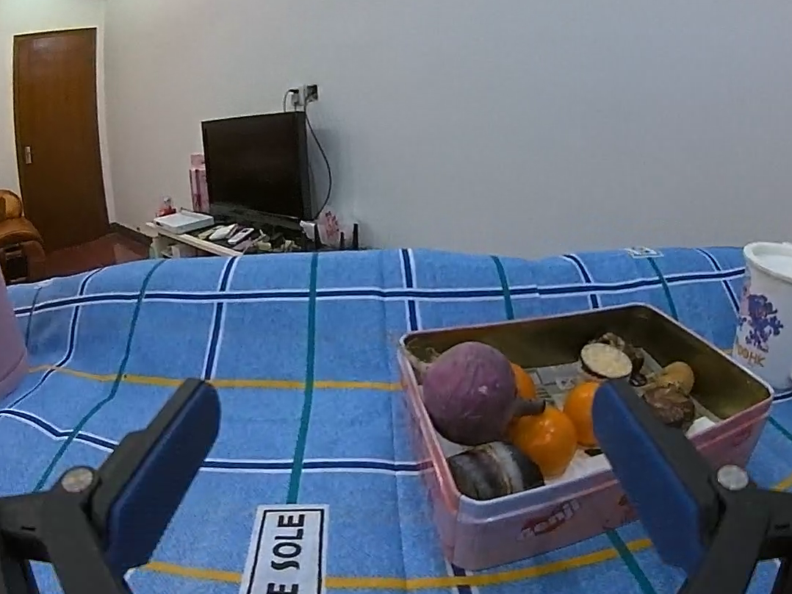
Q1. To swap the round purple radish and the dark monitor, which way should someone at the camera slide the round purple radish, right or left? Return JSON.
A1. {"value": "left"}

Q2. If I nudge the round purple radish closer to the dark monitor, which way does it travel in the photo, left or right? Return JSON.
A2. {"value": "left"}

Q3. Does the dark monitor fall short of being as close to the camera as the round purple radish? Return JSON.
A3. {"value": "yes"}

